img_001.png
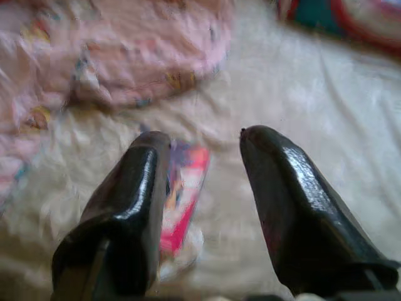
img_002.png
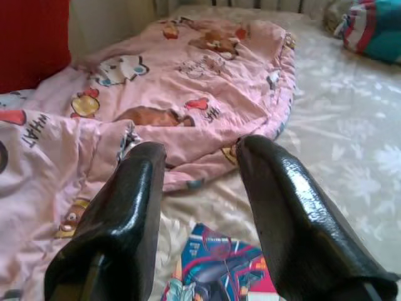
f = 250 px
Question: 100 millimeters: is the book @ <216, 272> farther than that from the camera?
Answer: Yes

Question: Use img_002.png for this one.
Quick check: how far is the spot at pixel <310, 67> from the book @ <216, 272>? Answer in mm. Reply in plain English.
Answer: Just about 715 millimeters.

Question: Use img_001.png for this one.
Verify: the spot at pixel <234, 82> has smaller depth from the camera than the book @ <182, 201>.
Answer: No

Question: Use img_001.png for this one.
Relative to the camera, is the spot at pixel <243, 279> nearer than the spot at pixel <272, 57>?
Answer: Yes

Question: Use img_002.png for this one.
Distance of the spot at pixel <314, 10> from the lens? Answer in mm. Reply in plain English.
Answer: That's 1183 millimeters.

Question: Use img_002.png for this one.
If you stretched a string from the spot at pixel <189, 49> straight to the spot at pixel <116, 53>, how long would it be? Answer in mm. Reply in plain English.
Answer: roughly 246 millimeters

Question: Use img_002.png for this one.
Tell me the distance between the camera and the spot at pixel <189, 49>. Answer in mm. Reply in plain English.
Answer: Estimated at 884 millimeters.

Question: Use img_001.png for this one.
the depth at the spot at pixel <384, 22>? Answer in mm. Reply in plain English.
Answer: That's 875 millimeters.

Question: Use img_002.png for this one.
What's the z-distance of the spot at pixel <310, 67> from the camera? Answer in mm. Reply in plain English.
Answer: Somewhere near 815 millimeters.

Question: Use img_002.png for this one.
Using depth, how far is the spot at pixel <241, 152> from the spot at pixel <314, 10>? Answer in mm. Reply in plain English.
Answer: approx 1375 millimeters

